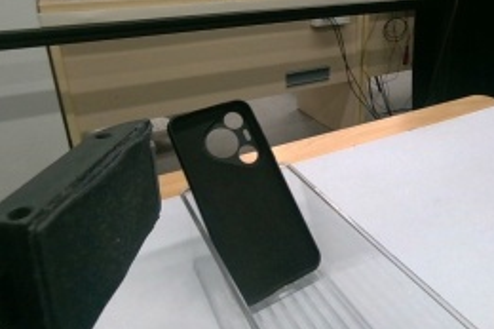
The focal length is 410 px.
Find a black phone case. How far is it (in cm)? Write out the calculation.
Position in the image: (257, 229)
Opposite edges: (201, 111), (284, 286)
Apparent size = √((284 - 201)² + (286 - 111)²) = 194 px
True size ≈ 16.4 cm
Depth = focal length × true size / apparent size = 410 × 16.4 / 194 = 34.7 cm
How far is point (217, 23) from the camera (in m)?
1.16
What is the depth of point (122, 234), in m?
0.08
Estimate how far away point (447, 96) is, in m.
1.70
